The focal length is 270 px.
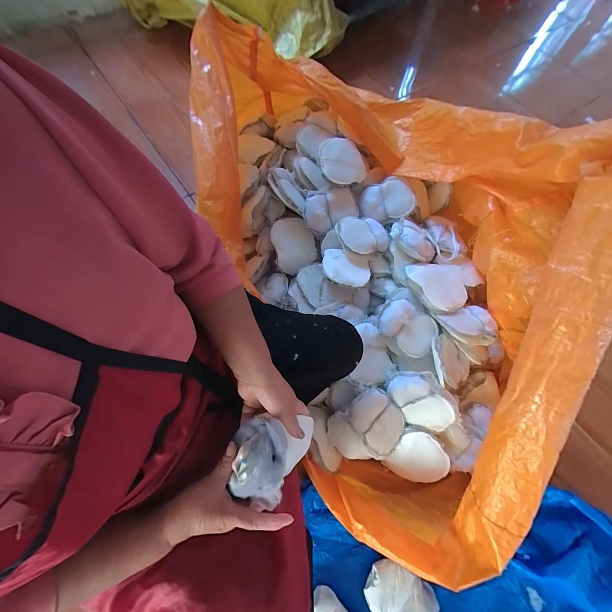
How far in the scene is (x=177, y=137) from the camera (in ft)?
3.652

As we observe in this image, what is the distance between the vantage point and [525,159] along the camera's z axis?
57.4 cm

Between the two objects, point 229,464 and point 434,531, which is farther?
point 434,531

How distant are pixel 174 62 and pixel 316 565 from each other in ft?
6.454

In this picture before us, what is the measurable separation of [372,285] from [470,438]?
499mm

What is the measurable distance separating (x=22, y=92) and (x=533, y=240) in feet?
2.716

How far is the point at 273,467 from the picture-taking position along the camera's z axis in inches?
13.64

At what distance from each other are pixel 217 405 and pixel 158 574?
0.214 meters

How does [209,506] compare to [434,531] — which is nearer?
[209,506]

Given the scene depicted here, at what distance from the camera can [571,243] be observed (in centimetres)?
43.1

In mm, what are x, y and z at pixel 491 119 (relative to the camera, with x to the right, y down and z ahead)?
(453, -456, 668)

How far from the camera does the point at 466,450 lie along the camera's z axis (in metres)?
0.735

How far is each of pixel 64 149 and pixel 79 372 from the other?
15.0cm

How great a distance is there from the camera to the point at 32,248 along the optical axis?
165mm

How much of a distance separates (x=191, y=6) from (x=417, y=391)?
1622mm

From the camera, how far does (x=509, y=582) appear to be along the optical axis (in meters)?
0.708

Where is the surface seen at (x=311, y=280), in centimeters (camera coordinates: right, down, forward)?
(1.7, -8.1, 86.0)

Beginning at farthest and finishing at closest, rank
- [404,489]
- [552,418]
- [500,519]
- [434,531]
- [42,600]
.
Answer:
[404,489], [434,531], [500,519], [552,418], [42,600]

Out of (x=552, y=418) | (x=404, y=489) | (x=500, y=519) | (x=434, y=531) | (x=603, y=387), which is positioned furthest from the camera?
(x=603, y=387)

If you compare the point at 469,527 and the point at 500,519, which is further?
the point at 469,527

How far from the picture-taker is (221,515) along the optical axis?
344 millimetres

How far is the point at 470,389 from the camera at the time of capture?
2.728 feet

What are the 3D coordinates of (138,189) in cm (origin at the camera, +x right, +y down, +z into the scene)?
(-14.7, -10.2, 24.1)
